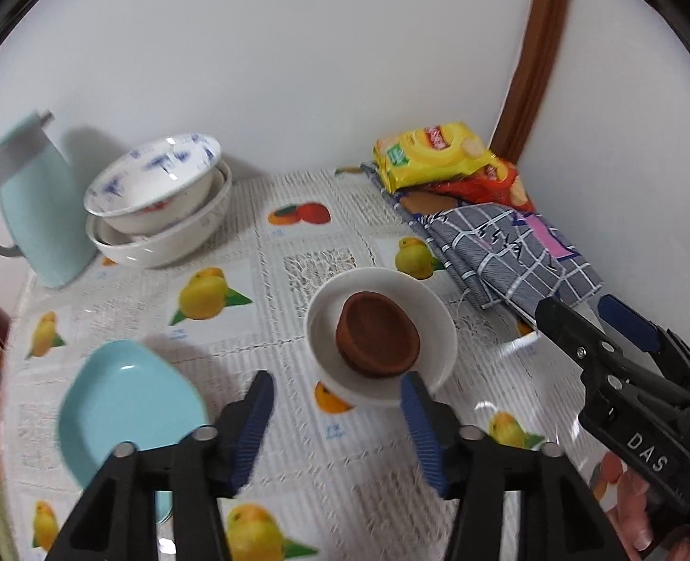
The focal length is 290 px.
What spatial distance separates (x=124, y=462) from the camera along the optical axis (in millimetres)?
50

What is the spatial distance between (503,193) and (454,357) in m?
0.338

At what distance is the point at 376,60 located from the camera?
1.173 ft

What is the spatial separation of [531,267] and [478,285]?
0.113 metres

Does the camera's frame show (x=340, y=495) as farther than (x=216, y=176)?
No

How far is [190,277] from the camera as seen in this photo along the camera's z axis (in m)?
0.285

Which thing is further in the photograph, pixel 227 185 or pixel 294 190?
pixel 294 190

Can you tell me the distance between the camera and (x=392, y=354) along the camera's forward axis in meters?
0.216

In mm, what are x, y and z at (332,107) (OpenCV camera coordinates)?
(-18, -277, 403)

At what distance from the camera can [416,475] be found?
0.635 feet

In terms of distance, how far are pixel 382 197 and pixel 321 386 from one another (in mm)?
302

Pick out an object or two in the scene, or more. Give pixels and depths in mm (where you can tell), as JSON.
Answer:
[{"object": "folded grey checked cloth", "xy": [511, 255], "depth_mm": 340}, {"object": "small brown bowl", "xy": [377, 337], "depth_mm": 221}, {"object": "light blue plate", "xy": [130, 400], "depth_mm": 182}, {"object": "pale blue jug", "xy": [36, 197]}, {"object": "white bowl", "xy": [439, 325], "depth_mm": 234}]

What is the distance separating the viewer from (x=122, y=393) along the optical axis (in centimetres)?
18.3

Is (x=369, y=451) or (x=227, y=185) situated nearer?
(x=369, y=451)

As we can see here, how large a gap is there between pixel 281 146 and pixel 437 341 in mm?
374

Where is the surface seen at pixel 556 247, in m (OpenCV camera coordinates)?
(0.331, -0.059, 0.364)

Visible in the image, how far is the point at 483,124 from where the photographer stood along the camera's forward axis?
20.46 inches

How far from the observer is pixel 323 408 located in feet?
0.733
